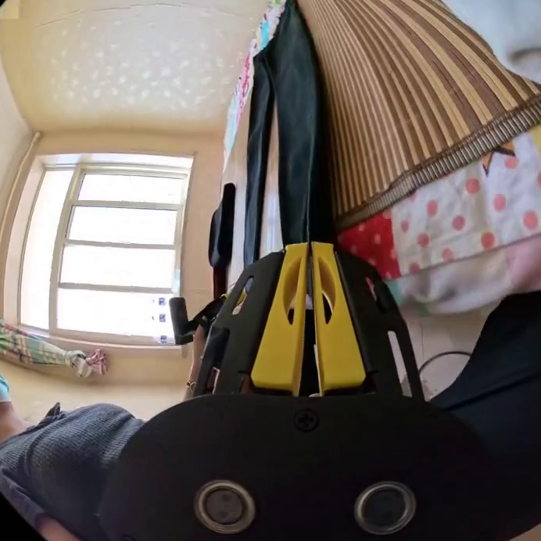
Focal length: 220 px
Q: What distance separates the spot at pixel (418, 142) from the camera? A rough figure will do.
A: It's roughly 12cm from the lens.
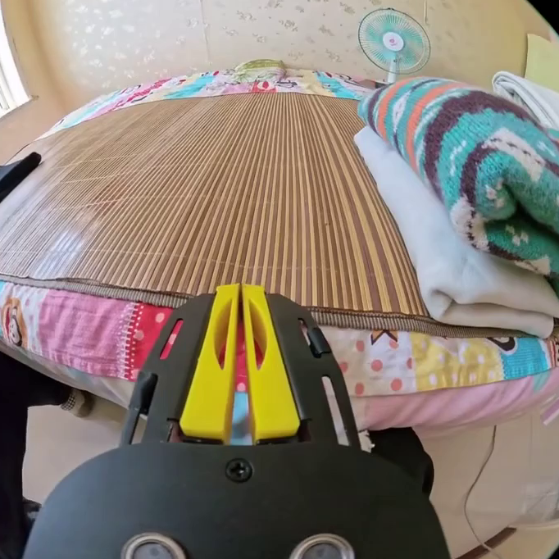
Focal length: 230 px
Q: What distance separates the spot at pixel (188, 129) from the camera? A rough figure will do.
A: It's roughly 41cm from the lens.
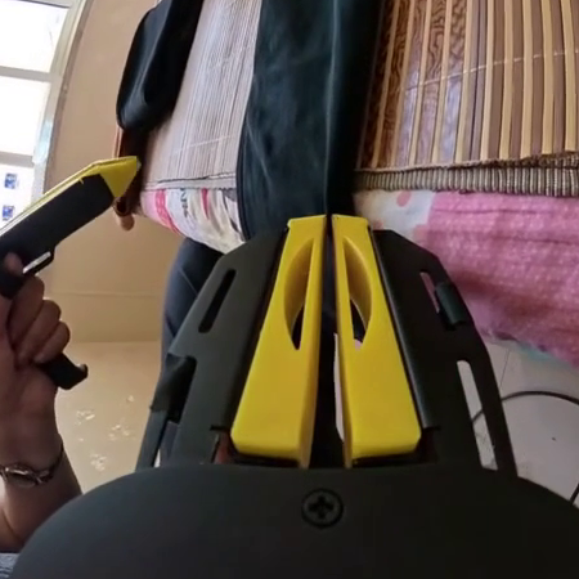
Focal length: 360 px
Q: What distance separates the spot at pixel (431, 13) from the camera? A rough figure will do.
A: It's roughly 13cm from the lens.
